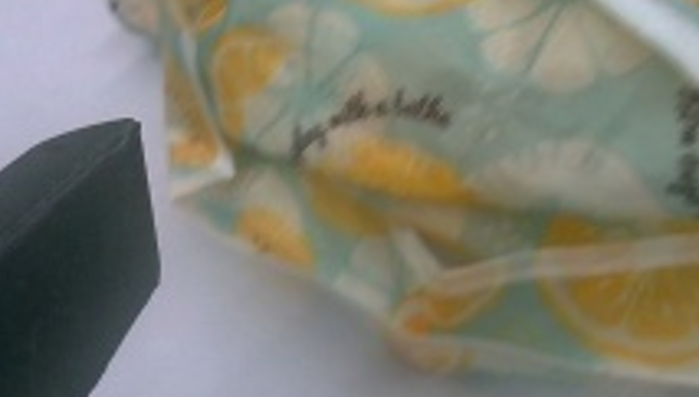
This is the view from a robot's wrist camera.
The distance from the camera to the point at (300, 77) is 0.163 metres.
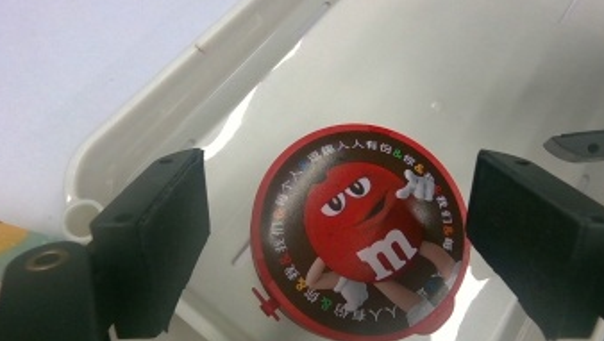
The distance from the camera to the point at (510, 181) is 0.086 metres.
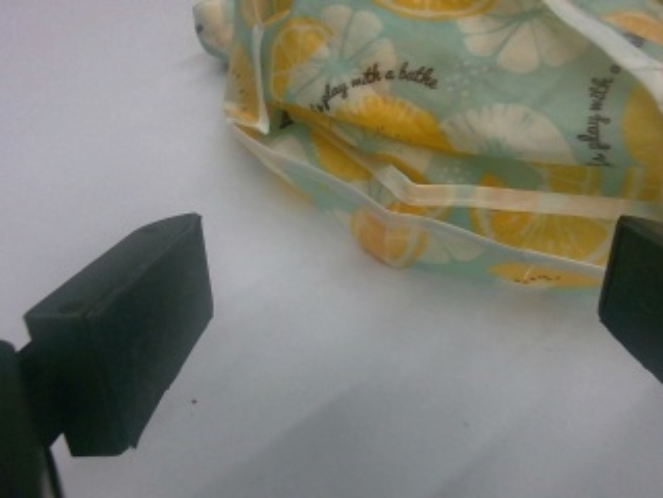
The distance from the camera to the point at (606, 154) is 0.117 metres.
